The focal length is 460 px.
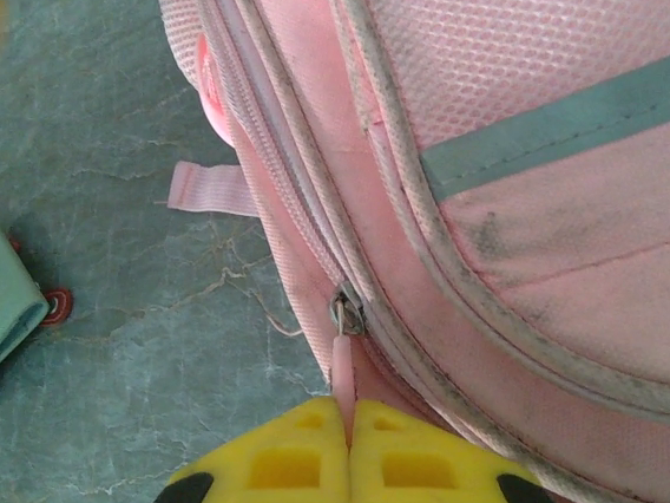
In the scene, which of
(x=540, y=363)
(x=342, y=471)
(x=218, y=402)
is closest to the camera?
(x=342, y=471)

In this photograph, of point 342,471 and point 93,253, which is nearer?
point 342,471

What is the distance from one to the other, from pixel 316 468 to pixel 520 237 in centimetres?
6.5

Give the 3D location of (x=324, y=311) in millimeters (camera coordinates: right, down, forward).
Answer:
(-2, 15, 120)

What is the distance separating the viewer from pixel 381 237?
0.112 meters

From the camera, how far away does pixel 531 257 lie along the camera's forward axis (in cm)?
10.1

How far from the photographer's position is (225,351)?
221 mm

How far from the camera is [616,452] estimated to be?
10.0 centimetres

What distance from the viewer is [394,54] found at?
0.105 meters

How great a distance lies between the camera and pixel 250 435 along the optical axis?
3.00 inches

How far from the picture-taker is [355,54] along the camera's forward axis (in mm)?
109

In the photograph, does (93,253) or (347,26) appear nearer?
(347,26)

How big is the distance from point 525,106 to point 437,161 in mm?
22

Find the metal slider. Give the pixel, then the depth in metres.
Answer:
[347,311], 0.111 metres

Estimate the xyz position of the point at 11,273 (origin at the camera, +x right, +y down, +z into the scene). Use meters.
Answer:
(-0.186, 0.013, 0.271)

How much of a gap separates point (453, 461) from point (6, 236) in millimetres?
316

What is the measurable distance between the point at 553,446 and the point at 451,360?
30 millimetres

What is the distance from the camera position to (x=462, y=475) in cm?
6.4
